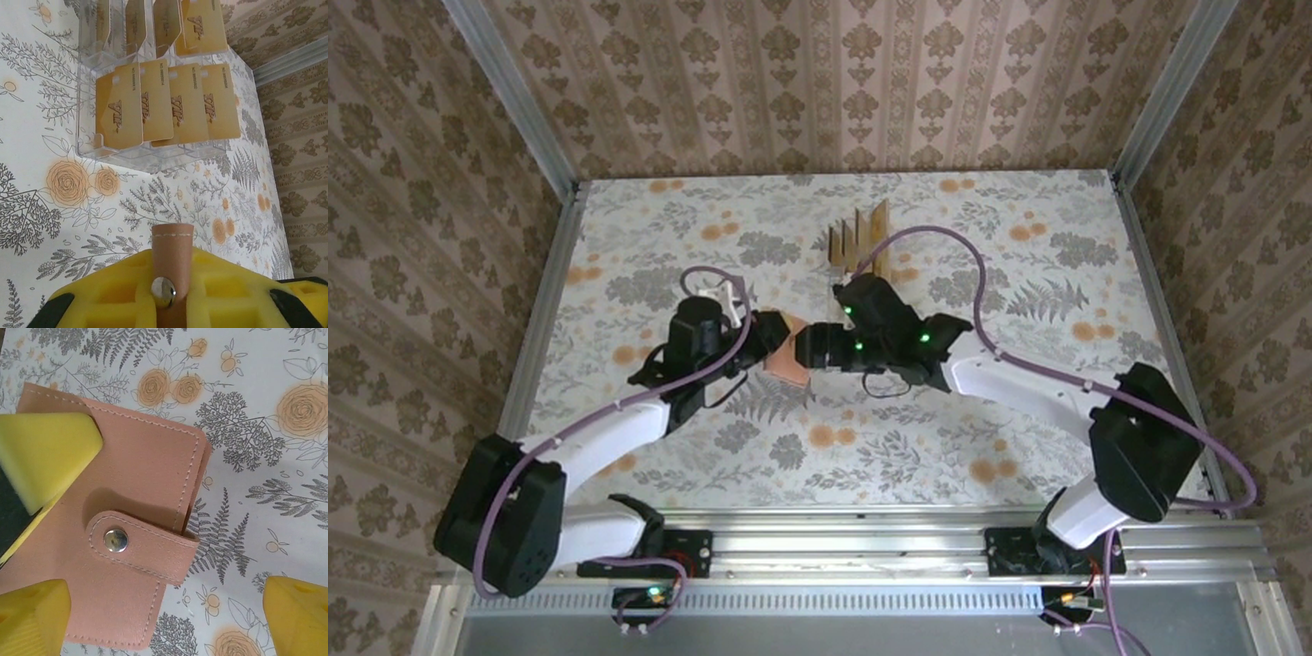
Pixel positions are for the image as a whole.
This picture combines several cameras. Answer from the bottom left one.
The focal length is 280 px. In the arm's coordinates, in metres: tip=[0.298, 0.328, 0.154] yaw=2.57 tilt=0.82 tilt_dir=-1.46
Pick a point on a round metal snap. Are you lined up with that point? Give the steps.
Round metal snap: pixel (116, 540)
Where the gripper would land if it went straight down: (268, 557)
Offset right in the image ≈ -0.023 m
Offset up in the image ≈ 0.017 m
Image right, in the arm's axes = (cos(yaw), sin(yaw)) = (cos(2.57), sin(2.57)) = (-0.841, 0.541)
Image up, in the arm's axes = (-sin(yaw), cos(yaw)) = (-0.541, -0.841)
Move = offset right * image right + offset up * image up = -0.023 * (-0.841, 0.541) + 0.017 * (-0.541, -0.841) = (0.010, -0.027) m
New position = tip + move = (0.298, 0.328) + (0.010, -0.027) = (0.308, 0.301) m
Length of the move = sqrt(0.010^2 + (-0.027)^2) = 0.029 m
Lined up (within 0.02 m)? 0.029 >= 0.02, so no
